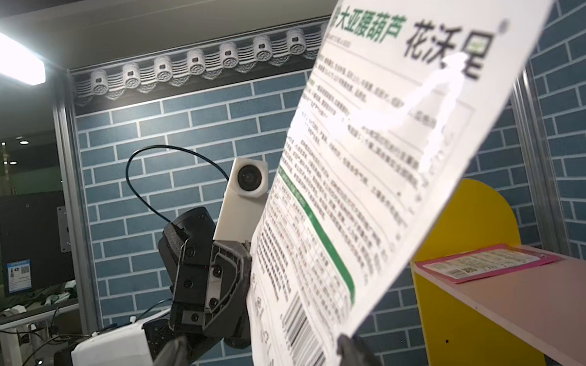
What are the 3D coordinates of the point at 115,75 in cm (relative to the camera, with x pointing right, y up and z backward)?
(-40.8, 22.9, -69.7)

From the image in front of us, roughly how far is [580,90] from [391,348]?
59.2cm

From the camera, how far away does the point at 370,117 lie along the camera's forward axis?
0.365 feet

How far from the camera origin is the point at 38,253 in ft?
2.45

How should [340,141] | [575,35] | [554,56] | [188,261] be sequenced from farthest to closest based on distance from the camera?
[554,56] > [575,35] > [188,261] > [340,141]

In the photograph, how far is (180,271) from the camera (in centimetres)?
27.1

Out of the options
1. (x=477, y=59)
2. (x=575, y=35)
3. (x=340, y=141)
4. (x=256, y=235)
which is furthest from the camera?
(x=575, y=35)

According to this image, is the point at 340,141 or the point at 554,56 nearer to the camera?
the point at 340,141

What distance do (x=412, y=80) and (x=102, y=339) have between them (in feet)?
1.67

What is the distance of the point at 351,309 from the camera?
108 millimetres

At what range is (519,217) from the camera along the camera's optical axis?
2.575 ft

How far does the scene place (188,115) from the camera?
0.71 m

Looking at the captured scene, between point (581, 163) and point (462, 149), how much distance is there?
2.620 feet

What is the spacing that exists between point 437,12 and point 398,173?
0.04m

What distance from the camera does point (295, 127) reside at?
0.620 feet

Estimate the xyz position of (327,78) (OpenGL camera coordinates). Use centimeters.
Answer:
(1.5, 4.5, -15.0)

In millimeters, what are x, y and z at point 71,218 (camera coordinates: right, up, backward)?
(-492, -73, -679)

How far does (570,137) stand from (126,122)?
915mm

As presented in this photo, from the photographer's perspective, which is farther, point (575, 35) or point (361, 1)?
point (575, 35)

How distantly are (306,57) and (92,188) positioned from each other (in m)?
0.56

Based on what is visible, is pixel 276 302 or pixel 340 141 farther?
pixel 276 302

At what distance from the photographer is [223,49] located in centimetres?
71.4

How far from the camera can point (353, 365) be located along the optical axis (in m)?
0.09
